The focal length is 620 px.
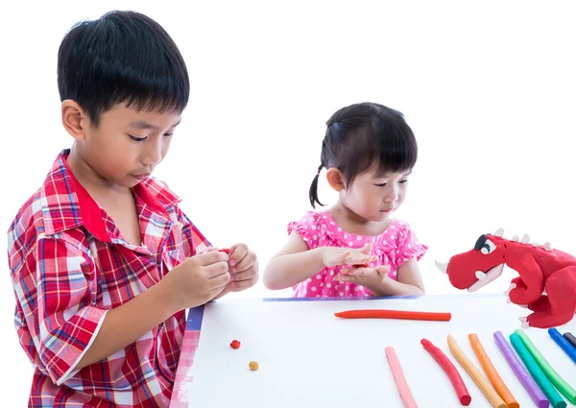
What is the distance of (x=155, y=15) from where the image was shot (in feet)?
5.72

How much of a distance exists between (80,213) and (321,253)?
1.36 feet

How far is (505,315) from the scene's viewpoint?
2.99 feet

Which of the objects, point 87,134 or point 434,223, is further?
point 434,223

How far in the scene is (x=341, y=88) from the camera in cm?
185

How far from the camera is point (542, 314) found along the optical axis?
67cm

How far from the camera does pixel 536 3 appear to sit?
6.17 feet

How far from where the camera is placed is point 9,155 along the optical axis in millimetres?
1711

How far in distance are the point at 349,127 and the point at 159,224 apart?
0.40 metres

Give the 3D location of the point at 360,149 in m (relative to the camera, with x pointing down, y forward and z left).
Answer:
(-0.10, 1.09, -0.13)

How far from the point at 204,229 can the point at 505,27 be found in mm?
1097

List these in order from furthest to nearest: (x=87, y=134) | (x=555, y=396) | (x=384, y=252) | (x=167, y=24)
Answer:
(x=167, y=24) > (x=384, y=252) > (x=87, y=134) > (x=555, y=396)

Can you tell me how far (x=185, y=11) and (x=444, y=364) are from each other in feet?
4.42

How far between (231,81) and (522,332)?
124 centimetres

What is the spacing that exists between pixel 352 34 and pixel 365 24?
0.15 feet

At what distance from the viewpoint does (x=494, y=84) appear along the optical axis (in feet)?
6.23

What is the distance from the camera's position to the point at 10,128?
67.2 inches

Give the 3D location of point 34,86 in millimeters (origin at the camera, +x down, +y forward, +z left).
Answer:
(-322, 1696, 697)

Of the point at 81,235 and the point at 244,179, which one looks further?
the point at 244,179

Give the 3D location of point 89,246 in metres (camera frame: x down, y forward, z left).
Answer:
(0.06, 0.81, 0.26)

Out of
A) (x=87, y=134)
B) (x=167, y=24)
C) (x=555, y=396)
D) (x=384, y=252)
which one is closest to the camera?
(x=555, y=396)

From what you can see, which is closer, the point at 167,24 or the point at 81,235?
the point at 81,235

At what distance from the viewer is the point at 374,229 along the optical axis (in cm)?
119
